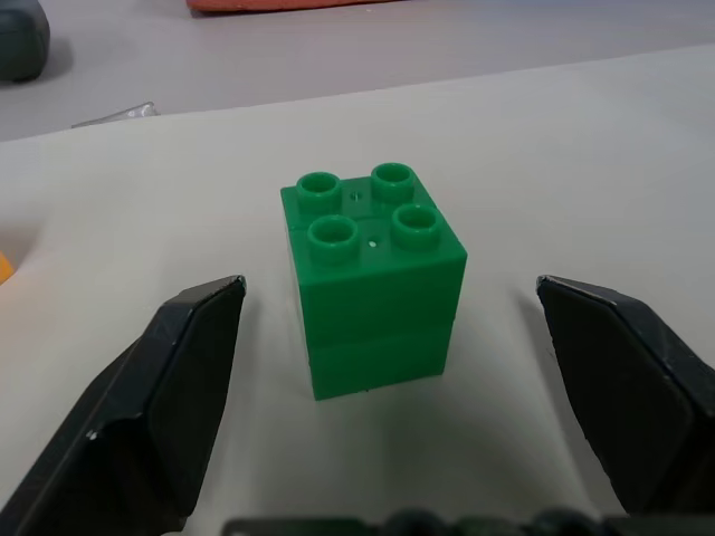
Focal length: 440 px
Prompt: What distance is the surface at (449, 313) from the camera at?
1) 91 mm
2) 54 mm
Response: 1

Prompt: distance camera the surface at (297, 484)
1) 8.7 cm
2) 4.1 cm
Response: 1

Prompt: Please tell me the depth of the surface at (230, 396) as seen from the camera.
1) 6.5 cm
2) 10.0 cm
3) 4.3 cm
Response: 2

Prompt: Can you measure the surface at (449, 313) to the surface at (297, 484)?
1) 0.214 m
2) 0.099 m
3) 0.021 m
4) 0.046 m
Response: 4

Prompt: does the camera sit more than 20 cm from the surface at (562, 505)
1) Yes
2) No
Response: 2

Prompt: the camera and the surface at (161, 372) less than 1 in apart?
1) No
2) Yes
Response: 1

